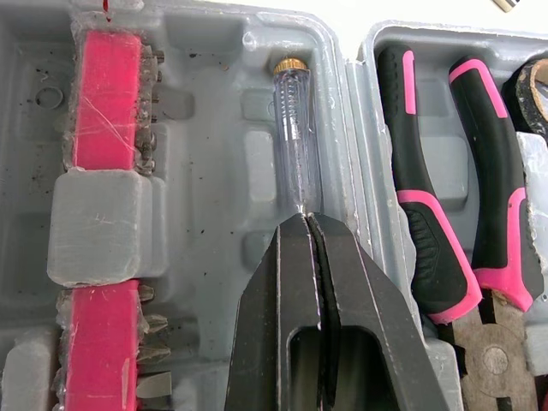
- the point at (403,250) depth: 10.6cm
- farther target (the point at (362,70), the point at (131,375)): the point at (362,70)
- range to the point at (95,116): 9.7cm
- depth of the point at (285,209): 10.8cm
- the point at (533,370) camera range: 11.1cm
